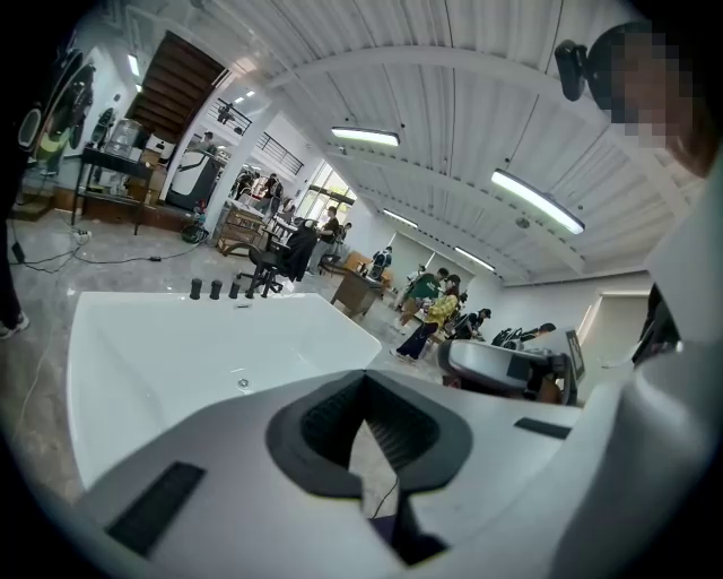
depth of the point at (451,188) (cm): 223
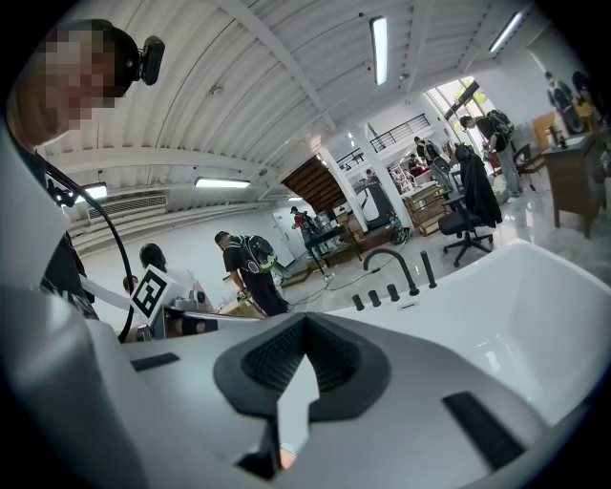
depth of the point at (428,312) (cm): 50
